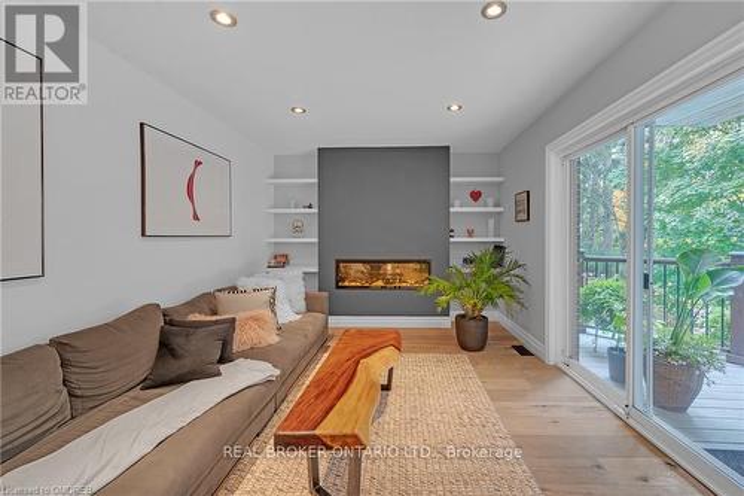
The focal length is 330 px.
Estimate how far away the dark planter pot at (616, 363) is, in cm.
255.6
